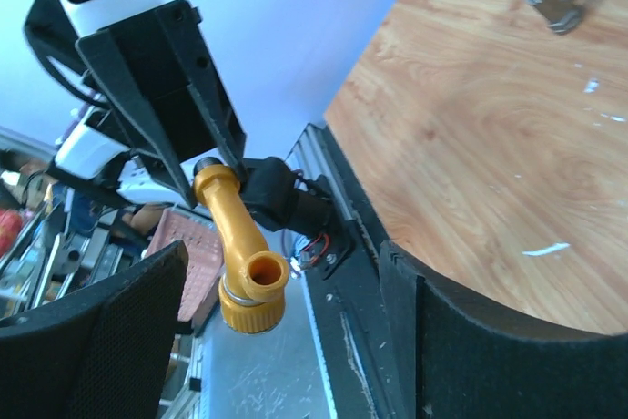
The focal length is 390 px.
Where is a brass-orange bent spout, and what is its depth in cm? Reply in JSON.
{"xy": [251, 287], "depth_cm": 17.1}
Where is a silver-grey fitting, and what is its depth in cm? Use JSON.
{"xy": [562, 22], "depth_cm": 34.2}
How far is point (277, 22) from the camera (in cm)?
72.5
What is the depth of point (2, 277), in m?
3.617
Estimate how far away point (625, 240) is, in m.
0.246
